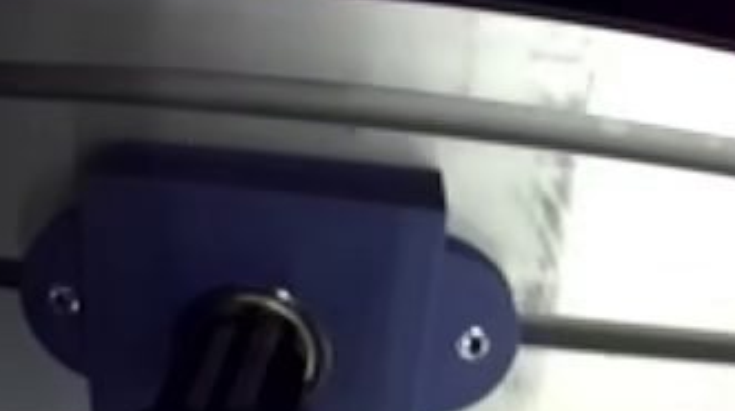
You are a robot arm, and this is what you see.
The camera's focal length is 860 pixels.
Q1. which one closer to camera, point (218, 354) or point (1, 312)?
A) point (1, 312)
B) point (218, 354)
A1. B) point (218, 354)

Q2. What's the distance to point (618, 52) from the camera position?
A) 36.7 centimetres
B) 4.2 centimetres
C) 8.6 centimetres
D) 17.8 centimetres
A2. D) 17.8 centimetres

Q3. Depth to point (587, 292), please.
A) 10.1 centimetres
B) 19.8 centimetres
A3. B) 19.8 centimetres

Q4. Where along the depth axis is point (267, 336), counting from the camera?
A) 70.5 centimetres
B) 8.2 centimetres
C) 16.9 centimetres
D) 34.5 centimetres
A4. C) 16.9 centimetres

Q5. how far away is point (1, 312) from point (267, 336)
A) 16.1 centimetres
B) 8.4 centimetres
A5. B) 8.4 centimetres

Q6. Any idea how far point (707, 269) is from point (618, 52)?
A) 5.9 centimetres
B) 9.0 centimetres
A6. A) 5.9 centimetres

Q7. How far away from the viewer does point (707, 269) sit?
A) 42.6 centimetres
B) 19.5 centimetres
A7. B) 19.5 centimetres

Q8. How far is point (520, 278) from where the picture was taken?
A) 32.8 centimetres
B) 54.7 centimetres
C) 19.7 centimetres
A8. C) 19.7 centimetres

